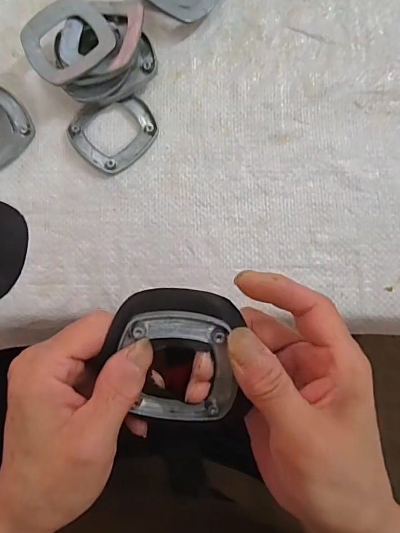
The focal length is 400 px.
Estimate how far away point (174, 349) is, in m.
0.195
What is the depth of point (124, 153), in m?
0.297
